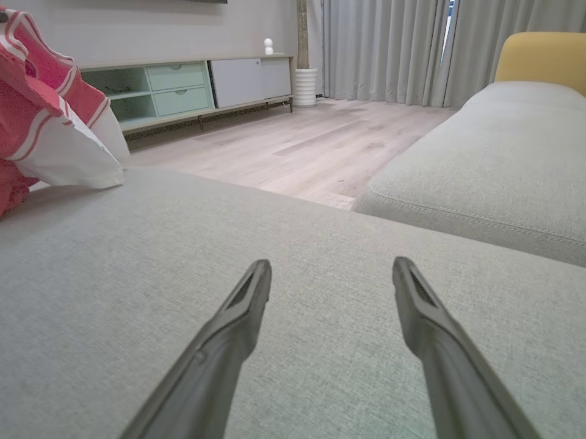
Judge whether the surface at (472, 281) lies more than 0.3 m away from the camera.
Nope.

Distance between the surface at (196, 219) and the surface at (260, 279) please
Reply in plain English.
0.263 m or so.

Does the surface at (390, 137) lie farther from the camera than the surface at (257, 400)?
Yep.

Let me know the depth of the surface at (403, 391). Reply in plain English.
Roughly 0.143 m from the viewpoint.

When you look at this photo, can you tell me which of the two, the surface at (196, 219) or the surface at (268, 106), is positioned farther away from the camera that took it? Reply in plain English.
My answer is the surface at (268, 106).

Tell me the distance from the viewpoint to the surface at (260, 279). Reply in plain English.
Roughly 0.096 m from the viewpoint.

